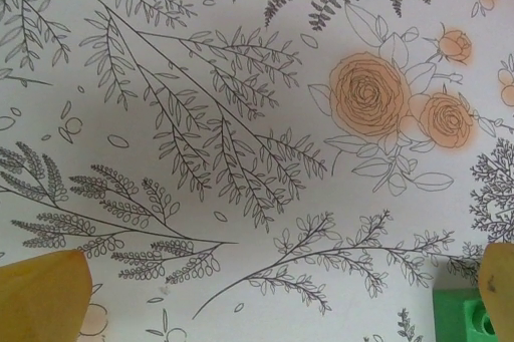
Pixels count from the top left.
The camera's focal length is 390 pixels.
### My fingers vs the green brick: how far apart, left to right?
(A) left: 3 inches (B) right: 3 inches
(B)

### I need the approach-axis distance from the fingertips to the green brick.
(A) 1 inch (B) 2 inches
(A)

